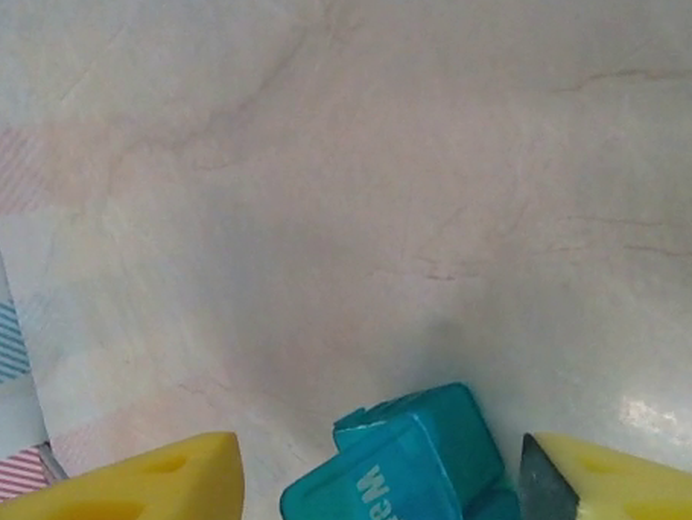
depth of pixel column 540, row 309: 5 inches
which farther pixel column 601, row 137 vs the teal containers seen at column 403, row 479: the teal containers seen at column 403, row 479
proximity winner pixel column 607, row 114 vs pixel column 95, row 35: pixel column 607, row 114
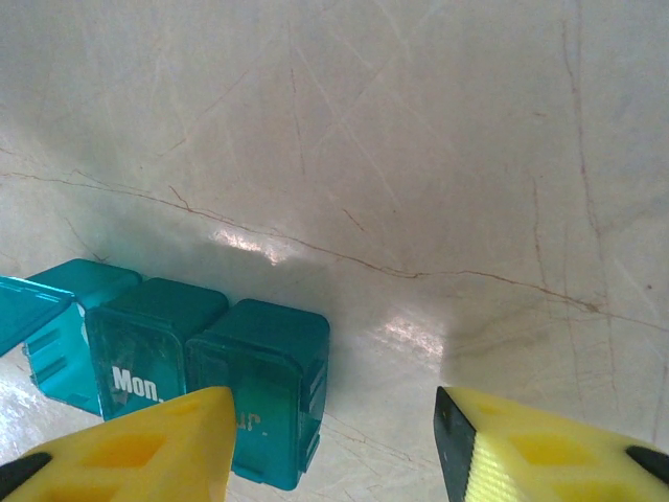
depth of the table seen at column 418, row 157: 3 inches
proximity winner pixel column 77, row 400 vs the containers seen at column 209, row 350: the containers seen at column 209, row 350
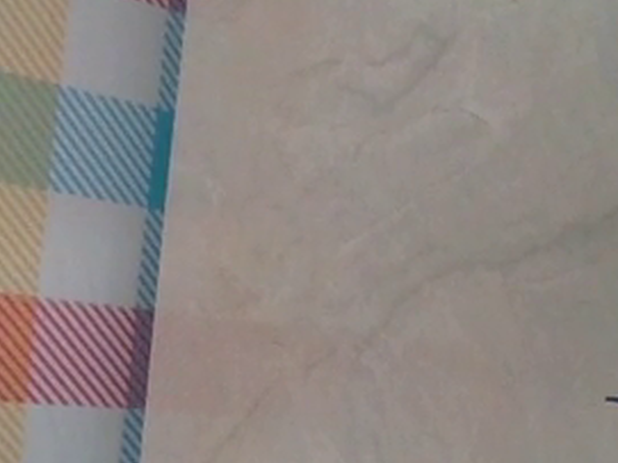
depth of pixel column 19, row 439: 28 inches
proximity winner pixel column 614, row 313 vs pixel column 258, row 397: pixel column 614, row 313
